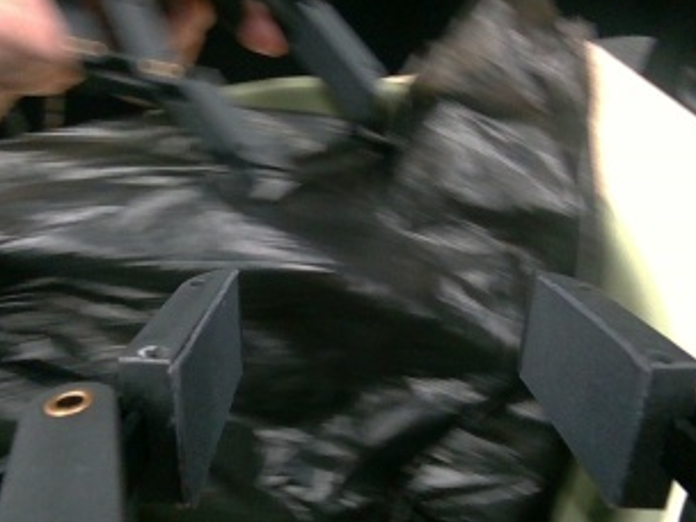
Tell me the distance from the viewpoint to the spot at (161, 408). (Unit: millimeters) Roughly 63 millimeters from the viewpoint.
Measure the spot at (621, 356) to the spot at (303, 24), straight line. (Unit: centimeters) I get 16.4 centimeters.
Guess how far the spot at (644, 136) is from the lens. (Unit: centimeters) The camera is 48.1 centimeters from the spot at (644, 136).
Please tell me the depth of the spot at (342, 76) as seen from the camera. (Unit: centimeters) The camera is 18.5 centimeters from the spot at (342, 76).
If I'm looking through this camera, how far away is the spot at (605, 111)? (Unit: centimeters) Roughly 51.0 centimeters from the viewpoint.
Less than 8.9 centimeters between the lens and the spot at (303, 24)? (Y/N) N
